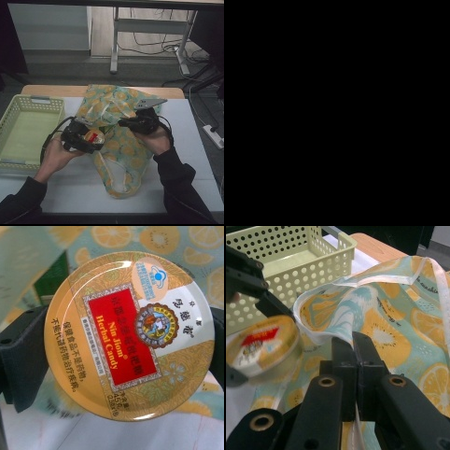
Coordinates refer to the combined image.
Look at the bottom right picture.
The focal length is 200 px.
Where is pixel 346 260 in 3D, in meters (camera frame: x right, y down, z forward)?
(0.015, -0.133, 0.346)

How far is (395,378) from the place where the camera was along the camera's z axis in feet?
0.247

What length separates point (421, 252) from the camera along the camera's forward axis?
1740 millimetres

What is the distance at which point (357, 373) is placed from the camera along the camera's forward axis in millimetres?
83

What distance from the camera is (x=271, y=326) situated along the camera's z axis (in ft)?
0.584

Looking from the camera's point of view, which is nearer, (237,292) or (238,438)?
(238,438)

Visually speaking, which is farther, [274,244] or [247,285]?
[274,244]

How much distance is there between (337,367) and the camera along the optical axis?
0.081 metres

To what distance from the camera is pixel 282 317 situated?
7.36 inches

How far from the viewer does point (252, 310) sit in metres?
0.318

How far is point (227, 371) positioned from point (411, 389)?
126 mm

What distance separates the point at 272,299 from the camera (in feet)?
0.628

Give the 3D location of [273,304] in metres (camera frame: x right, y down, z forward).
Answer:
(-0.061, -0.032, 0.189)

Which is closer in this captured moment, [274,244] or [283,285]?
[283,285]

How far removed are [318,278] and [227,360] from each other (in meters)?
0.222

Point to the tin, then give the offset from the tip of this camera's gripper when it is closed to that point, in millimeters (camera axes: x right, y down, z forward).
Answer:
(261, 346), offset (-67, 1, 49)

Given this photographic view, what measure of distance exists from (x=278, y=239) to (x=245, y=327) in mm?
241
